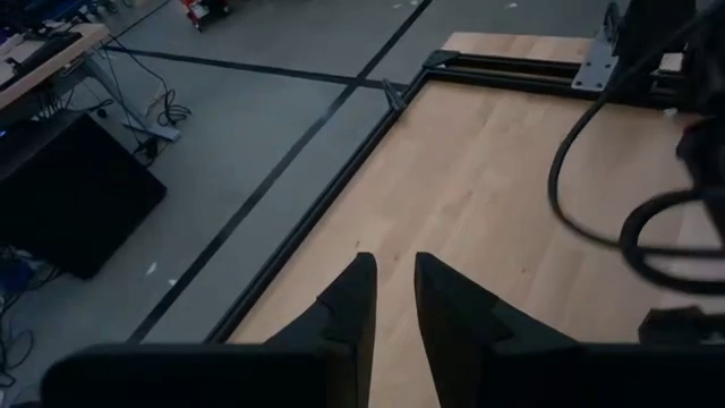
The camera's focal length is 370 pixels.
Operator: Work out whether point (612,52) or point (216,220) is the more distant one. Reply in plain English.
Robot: Of the pair point (612,52) and point (216,220), the one farther out is point (216,220).
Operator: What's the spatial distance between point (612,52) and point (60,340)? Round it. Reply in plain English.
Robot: In the real scene, point (612,52) and point (60,340) are separated by 8 feet, point to point.
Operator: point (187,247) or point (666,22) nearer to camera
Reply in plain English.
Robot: Between point (187,247) and point (666,22), the one that comes first in depth is point (666,22).
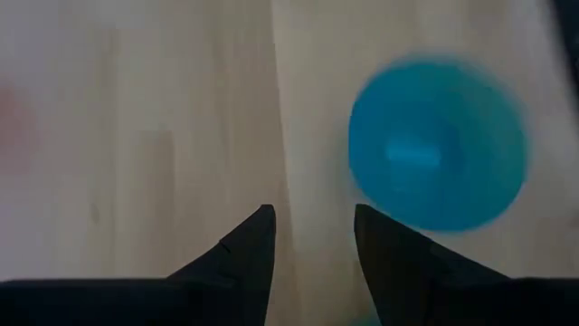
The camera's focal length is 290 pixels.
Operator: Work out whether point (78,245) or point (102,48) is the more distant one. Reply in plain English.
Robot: Of the pair point (78,245) and point (102,48), the one farther out is point (102,48).
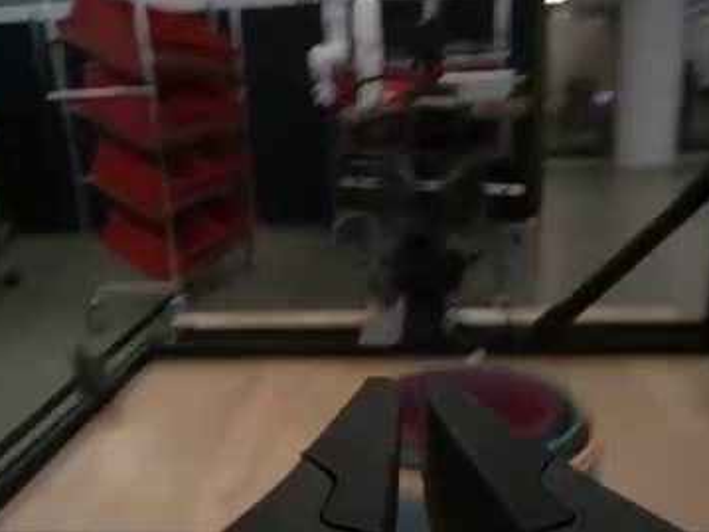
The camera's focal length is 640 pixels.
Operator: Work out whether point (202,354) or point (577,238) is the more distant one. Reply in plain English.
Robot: Of the pair point (202,354) and point (577,238), the one farther out is point (577,238).
